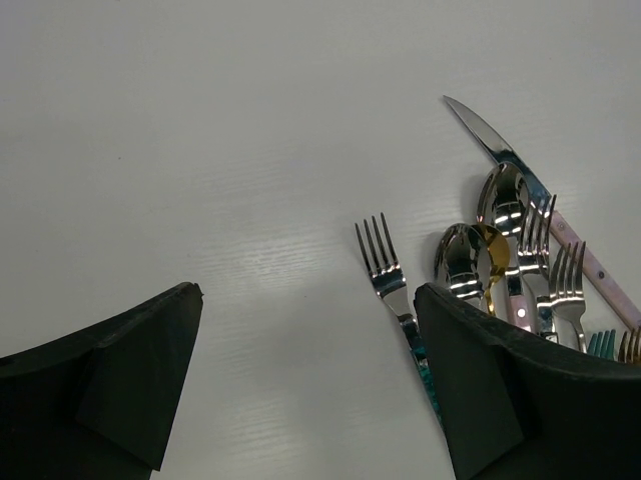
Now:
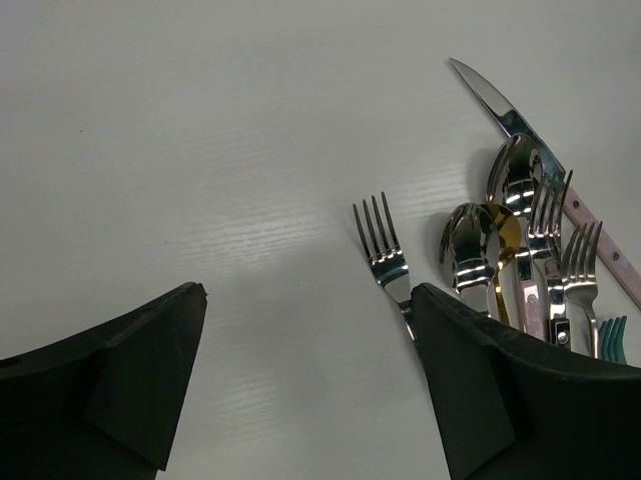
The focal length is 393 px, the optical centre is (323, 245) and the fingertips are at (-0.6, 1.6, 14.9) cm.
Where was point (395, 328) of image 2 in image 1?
[394, 339]
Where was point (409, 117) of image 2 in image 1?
[407, 147]
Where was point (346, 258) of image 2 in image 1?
[349, 273]
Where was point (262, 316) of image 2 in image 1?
[273, 326]
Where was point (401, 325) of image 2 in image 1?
[400, 336]
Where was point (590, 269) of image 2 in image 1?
[577, 286]
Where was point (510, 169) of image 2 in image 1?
[498, 193]
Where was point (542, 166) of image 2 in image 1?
[528, 190]
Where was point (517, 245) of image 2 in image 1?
[505, 264]
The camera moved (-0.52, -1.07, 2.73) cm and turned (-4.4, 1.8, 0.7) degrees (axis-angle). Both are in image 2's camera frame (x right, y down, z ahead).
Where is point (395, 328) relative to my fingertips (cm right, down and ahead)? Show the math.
In image 1: (394, 339)
Lens distortion: small
Corrected for the turn = (394, 339) rotated by (4.4, -1.8, -0.7) degrees = (381, 306)
Disparity in y = 306 - 328 = -22 px
Pixels from centre = 306 - 245 = 61 px
Depth = (focal length * move down - pixels from centre * move ahead) / disparity = (393 * (-1.07) - 61 * 2.73) / (-22) = (-420.51 - 166.53) / (-22) = -587.04 / (-22) = 26.7 cm
Right of the camera = (x - centre x) * depth / focal length = (395 - 323) * 26.7 / 393 = 4.9 cm
Down from the camera = (y - centre y) * depth / focal length = (328 - 245) * 26.7 / 393 = 5.6 cm
Offset = (right, down, depth) - fingertips = (4.9, 5.6, 26.7) - (-0.6, 1.6, 14.9) = (5.5, 4.0, 11.8) cm
Would the fingertips close on that exact spot? no
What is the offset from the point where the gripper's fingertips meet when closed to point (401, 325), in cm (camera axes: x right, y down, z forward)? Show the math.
In image 1: (400, 336)
Lens distortion: small
Corrected for the turn = (400, 336) rotated by (4.4, -1.8, -0.7) degrees = (387, 303)
Disparity in y = 303 - 325 = -22 px
Pixels from centre = 303 - 245 = 58 px
Depth = (focal length * move down - pixels from centre * move ahead) / disparity = (393 * (-1.07) - 58 * 2.73) / (-22) = (-420.51 - 158.34) / (-22) = -578.85 / (-22) = 26.3 cm
Right of the camera = (x - centre x) * depth / focal length = (401 - 323) * 26.3 / 393 = 5.2 cm
Down from the camera = (y - centre y) * depth / focal length = (325 - 245) * 26.3 / 393 = 5.4 cm
Offset = (right, down, depth) - fingertips = (5.2, 5.4, 26.3) - (-0.6, 1.6, 14.9) = (5.8, 3.8, 11.4) cm
Would the fingertips close on that exact spot? no
